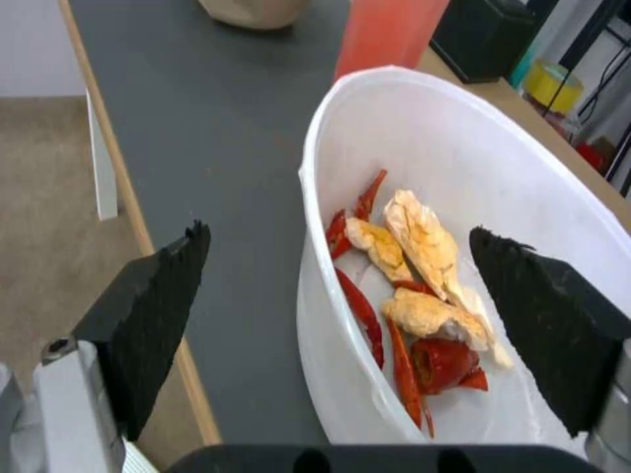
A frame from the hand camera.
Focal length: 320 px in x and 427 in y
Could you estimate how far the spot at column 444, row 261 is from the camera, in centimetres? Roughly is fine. Roughly 24 centimetres from the viewpoint.
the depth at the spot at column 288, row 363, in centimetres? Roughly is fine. The camera is 22 centimetres from the spot at column 288, row 363.
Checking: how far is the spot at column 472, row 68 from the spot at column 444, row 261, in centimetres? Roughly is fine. About 39 centimetres, straight-line.
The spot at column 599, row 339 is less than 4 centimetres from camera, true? no
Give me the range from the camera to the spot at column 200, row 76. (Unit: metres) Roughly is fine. Somewhere near 0.34 metres.
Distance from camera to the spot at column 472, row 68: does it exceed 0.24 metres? yes
